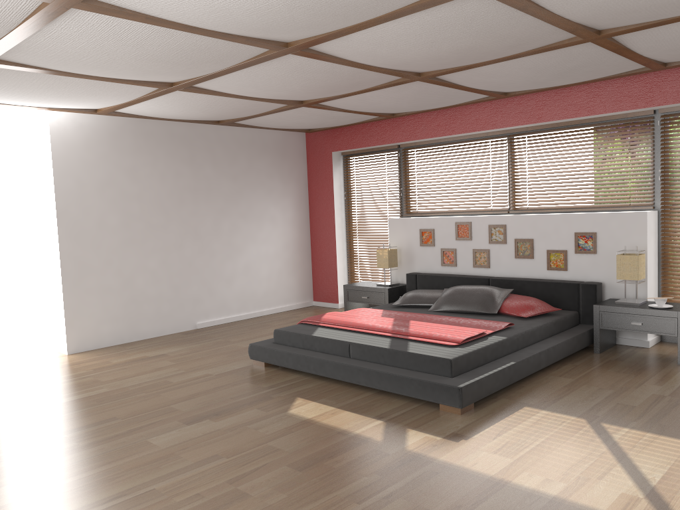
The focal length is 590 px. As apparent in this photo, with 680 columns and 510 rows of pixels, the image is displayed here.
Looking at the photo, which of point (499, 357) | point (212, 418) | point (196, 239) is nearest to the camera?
point (212, 418)

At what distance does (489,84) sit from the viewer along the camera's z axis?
5005mm

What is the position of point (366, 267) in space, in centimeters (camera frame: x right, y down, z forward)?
(35, 16, 781)

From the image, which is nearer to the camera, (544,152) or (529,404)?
(529,404)

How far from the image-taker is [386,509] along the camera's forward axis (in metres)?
2.61

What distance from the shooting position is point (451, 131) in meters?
6.52

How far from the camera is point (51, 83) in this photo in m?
4.32

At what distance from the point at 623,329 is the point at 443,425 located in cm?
223

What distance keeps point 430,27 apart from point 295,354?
2.68 m

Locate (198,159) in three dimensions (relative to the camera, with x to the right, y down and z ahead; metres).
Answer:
(-1.66, -1.12, 6.94)

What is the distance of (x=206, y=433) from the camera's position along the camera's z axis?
11.8 feet

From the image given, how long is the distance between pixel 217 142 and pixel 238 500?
16.9 feet

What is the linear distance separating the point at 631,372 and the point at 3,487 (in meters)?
4.20

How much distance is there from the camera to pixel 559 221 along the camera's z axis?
566 cm

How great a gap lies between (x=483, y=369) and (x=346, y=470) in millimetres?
1459

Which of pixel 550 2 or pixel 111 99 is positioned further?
pixel 111 99

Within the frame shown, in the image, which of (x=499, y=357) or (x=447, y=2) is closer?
(x=447, y=2)

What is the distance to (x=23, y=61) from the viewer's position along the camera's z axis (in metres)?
3.81

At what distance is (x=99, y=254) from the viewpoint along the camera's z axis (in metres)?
6.11

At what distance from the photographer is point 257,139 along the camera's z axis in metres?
7.55

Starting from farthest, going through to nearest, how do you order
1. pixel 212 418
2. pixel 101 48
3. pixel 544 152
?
pixel 544 152
pixel 212 418
pixel 101 48

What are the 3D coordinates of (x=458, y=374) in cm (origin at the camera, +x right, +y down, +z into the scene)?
(80, 81, 397)

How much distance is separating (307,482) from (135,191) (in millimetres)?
4430
